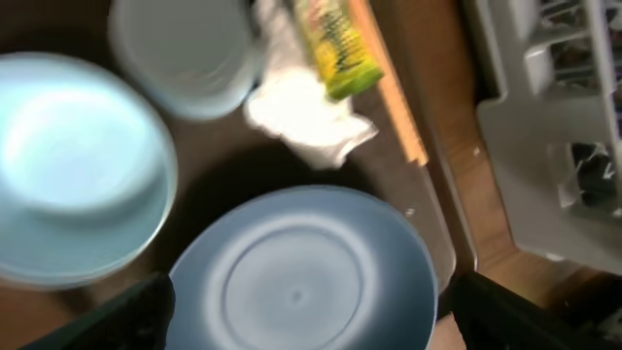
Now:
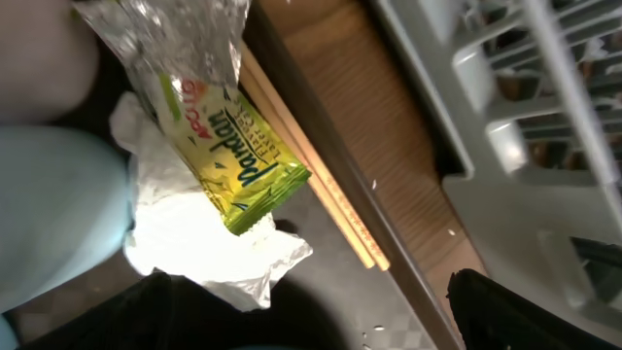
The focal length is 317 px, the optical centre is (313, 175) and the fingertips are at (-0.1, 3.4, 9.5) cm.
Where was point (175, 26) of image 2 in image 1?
out of view
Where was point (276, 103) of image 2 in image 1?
[368, 18]
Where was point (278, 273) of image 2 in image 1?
[348, 147]
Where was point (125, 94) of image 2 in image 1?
out of view
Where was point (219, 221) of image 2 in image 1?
[319, 92]
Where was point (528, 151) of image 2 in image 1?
[554, 76]
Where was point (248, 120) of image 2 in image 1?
[343, 26]
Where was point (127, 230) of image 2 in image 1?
[252, 90]
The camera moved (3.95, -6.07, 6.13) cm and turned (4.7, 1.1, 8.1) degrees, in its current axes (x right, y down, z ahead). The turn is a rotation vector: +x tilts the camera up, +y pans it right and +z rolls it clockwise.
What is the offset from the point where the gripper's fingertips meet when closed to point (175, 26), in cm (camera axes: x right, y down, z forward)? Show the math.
Match in image 1: out of view, so can't triangulate
Estimated depth: about 14.3 cm
Right of the camera = (x - centre x) * depth / focal length = (175 - 313) * 14.3 / 317 = -6.2 cm
Down from the camera = (y - centre y) * depth / focal length = (26 - 175) * 14.3 / 317 = -6.7 cm
From the fingertips = (right, down, depth) - fingertips = (-6.2, -6.7, 14.3) - (-0.1, 3.4, 9.5) = (-6.1, -10.1, 4.8) cm
Would closing now pinch that exact spot? no
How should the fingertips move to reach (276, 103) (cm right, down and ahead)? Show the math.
Match in image 1: (368, 18)
Lens distortion: small
Without the rotation = (368, 18) rotated by (-4.7, -1.1, -8.1) degrees = (340, 44)
Shift in x = 340 - 276 = 64 px
Pixels from centre = 340 - 313 = 27 px
Depth = (focal length * move right - pixels from centre * move ahead) / shift = (317 * 3.95 - 27 * 6.13) / 64 = (1252.15 - 165.51) / 64 = 1086.64 / 64 = 17.0 cm
Right of the camera = (x - centre x) * depth / focal length = (276 - 313) * 17.0 / 317 = -2.0 cm
Down from the camera = (y - centre y) * depth / focal length = (103 - 175) * 17.0 / 317 = -3.9 cm
From the fingertips = (right, down, depth) - fingertips = (-2.0, -3.9, 17.0) - (-0.1, 3.4, 9.5) = (-1.9, -7.3, 7.5) cm
Would closing now pinch that exact spot? no
